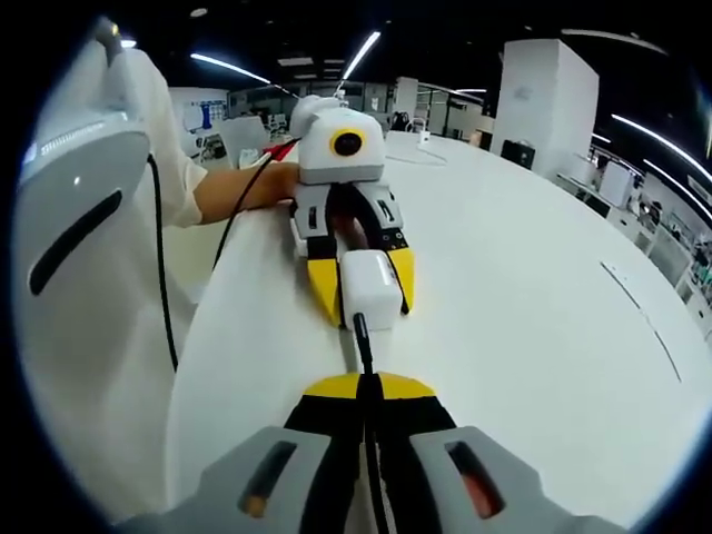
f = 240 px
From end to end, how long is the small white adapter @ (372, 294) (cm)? 5.7 centimetres
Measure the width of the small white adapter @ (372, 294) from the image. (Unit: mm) 37 millimetres
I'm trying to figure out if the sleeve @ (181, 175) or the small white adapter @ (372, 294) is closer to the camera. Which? The small white adapter
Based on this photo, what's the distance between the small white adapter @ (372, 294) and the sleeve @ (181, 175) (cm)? 33.3 centimetres
